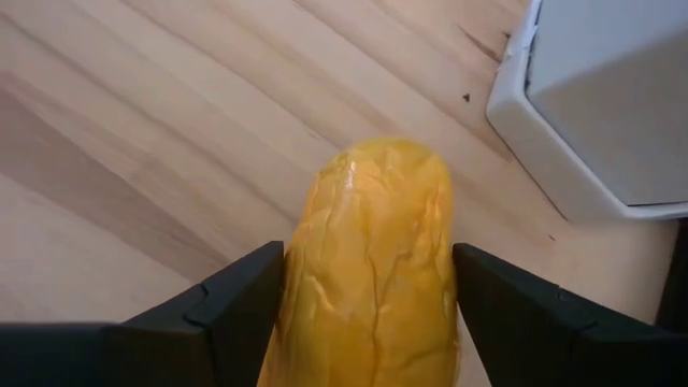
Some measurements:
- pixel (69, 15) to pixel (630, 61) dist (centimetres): 21.6
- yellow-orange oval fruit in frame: yes
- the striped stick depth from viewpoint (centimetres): striped stick not visible
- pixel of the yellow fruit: (312, 268)
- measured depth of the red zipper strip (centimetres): not in the image
